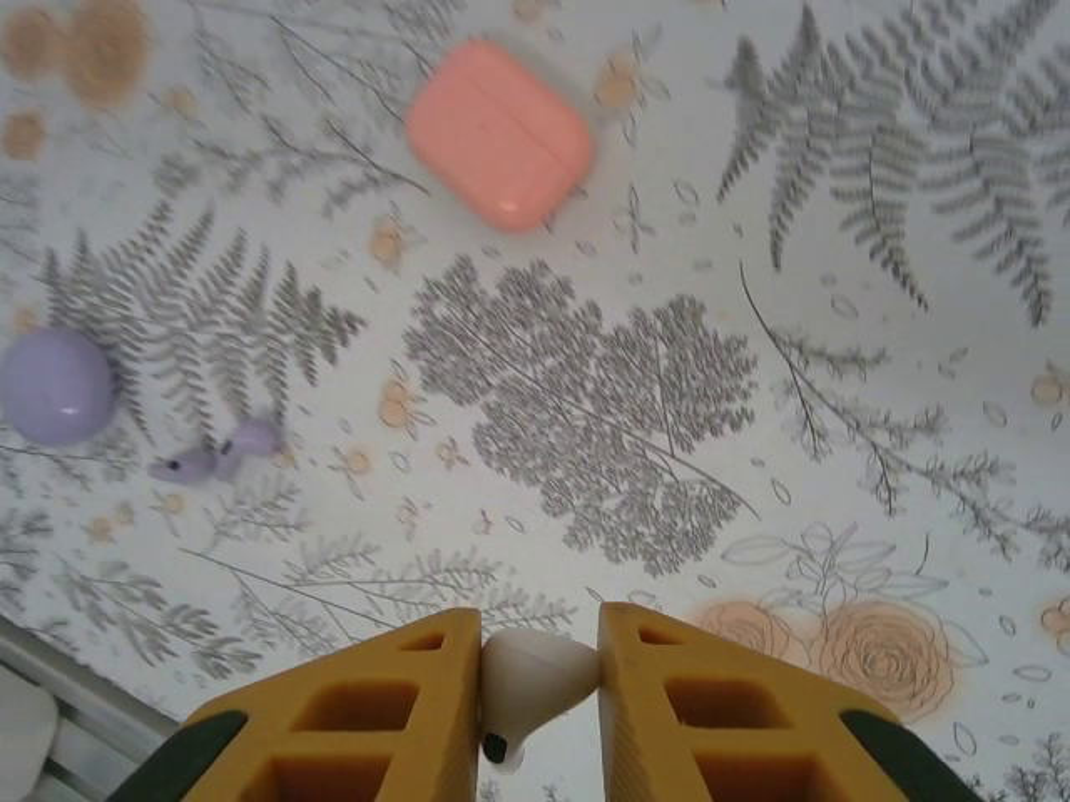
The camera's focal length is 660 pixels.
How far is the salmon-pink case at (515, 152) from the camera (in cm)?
21.4
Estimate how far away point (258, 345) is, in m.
0.255
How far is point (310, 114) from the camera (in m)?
0.244
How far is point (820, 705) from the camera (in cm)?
6.5
